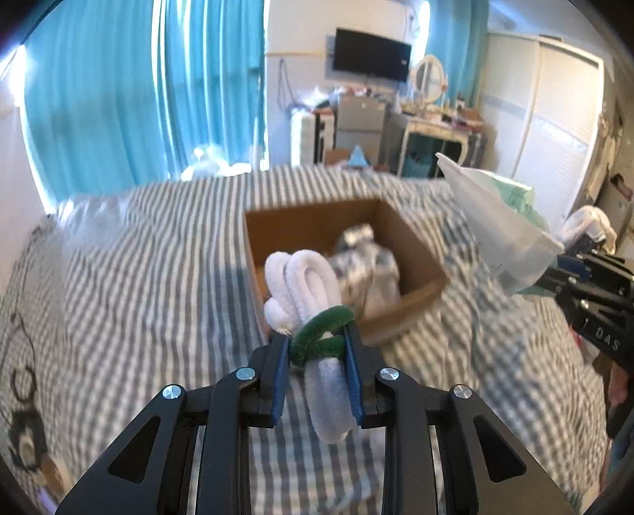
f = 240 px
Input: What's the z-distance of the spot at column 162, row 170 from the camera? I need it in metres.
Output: The camera is 1.67 meters from the spot at column 162, row 170.
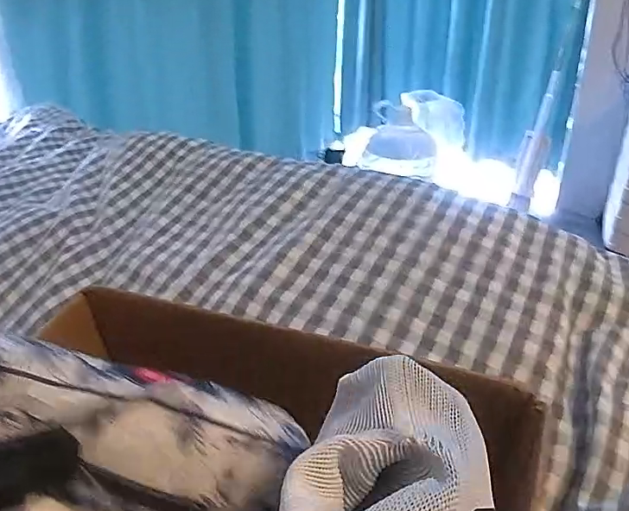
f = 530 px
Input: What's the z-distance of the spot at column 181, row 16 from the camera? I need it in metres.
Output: The camera is 1.36 meters from the spot at column 181, row 16.
